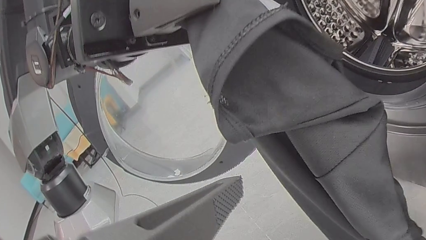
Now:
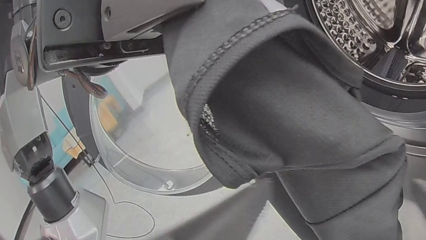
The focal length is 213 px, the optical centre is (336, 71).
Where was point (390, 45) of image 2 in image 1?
[377, 32]
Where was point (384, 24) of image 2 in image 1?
[371, 13]
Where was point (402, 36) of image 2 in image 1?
[388, 24]
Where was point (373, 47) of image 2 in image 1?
[361, 35]
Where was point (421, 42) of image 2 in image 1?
[406, 29]
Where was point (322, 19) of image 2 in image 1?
[310, 10]
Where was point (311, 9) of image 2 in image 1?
[299, 1]
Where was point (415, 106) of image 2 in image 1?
[399, 89]
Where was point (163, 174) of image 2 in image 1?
[170, 164]
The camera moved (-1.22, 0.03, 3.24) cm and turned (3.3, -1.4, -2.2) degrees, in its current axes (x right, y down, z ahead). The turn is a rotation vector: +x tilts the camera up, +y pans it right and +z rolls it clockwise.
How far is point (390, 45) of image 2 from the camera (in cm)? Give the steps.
Match in image 1: (377, 32)
Lens distortion: small
Corrected for the turn = (377, 32) rotated by (-3.3, 1.4, 2.2) degrees = (383, 46)
Disparity in x = 383 - 390 = -7 px, too small to triangulate
Depth by eye ~ 61.3 cm
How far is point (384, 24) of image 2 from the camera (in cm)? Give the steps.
Match in image 1: (371, 13)
Lens distortion: small
Corrected for the turn = (371, 13) rotated by (-3.3, 1.4, 2.2) degrees = (378, 27)
Disparity in x = 378 - 384 = -6 px, too small to triangulate
Depth by eye ~ 59.1 cm
